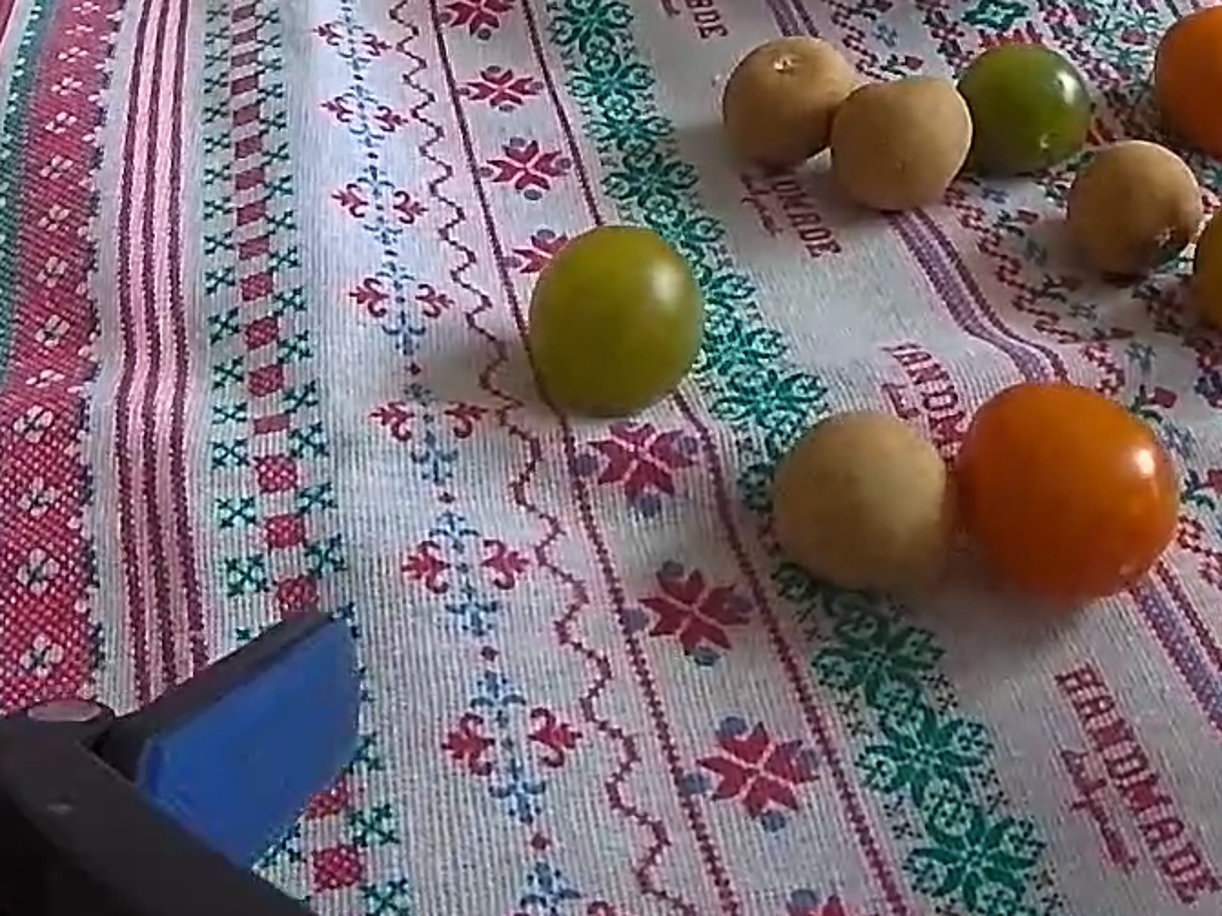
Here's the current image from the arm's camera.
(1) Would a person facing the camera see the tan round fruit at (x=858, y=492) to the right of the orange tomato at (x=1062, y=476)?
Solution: yes
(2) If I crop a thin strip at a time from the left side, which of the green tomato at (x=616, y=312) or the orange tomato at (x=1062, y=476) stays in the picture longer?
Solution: the orange tomato
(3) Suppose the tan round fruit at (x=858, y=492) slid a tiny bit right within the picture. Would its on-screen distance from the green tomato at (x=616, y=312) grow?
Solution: yes
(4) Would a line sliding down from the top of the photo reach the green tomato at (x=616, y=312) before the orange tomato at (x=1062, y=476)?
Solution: yes
